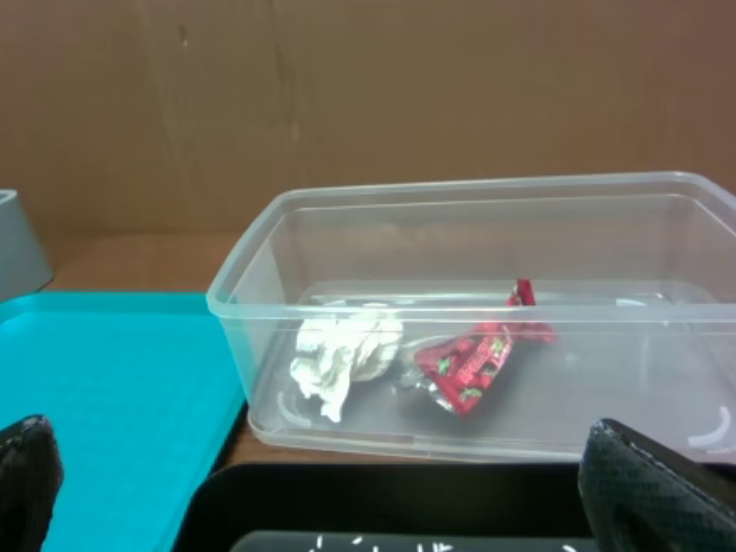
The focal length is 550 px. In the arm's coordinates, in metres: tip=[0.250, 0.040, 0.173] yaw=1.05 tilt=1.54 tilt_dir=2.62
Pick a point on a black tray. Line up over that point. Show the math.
Black tray: at (287, 493)
Spot straight below the gripper: below the image
Error right in the image ~ -0.036 m
Error up in the image ~ 0.126 m
Image right, in the arm's axes = (cos(yaw), sin(yaw)) = (cos(1.05), sin(1.05)) = (0.498, 0.867)
Image up, in the arm's axes = (-sin(yaw), cos(yaw)) = (-0.867, 0.498)
Move = error right * image right + error up * image up = -0.036 * (0.498, 0.867) + 0.126 * (-0.867, 0.498) = (-0.127, 0.032) m
New position = tip + move = (0.250, 0.040) + (-0.127, 0.032) = (0.123, 0.072) m
Length of the move = sqrt((-0.127)**2 + 0.032**2) = 0.131 m
Lined up already (within 0.02 m)? 0.131 >= 0.02, so no
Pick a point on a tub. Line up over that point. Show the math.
Tub: at (524, 198)
Spot straight below the gripper: below the image
Error right in the image ~ 0.146 m
Error up in the image ~ 0.325 m
Image right, in the arm's axes = (cos(yaw), sin(yaw)) = (cos(1.05), sin(1.05)) = (0.498, 0.867)
Image up, in the arm's axes = (-sin(yaw), cos(yaw)) = (-0.867, 0.498)
Move = error right * image right + error up * image up = 0.146 * (0.498, 0.867) + 0.325 * (-0.867, 0.498) = (-0.209, 0.288) m
New position = tip + move = (0.250, 0.040) + (-0.209, 0.288) = (0.041, 0.328) m
Length of the move = sqrt((-0.209)**2 + 0.288**2) = 0.356 m
Lined up already (within 0.02 m)? 0.356 >= 0.02, so no
